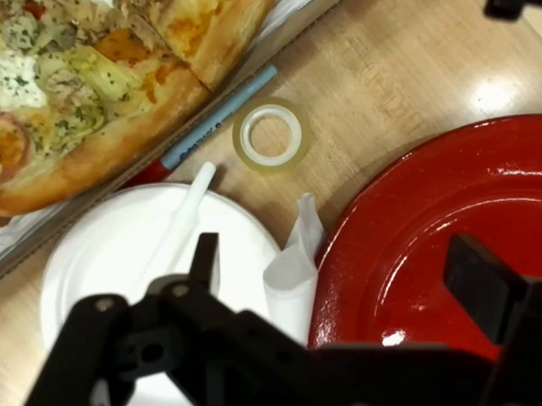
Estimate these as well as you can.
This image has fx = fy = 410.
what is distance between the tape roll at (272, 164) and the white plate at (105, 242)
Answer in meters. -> Approximately 0.114 m.
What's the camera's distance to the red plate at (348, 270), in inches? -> Approximately 9.6 in.
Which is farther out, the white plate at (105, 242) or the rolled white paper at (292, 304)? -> The white plate.
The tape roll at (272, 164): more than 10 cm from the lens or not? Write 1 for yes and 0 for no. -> 1
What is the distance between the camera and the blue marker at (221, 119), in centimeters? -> Approximately 24.9 cm.
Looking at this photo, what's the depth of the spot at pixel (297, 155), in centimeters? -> Approximately 24.8 cm.
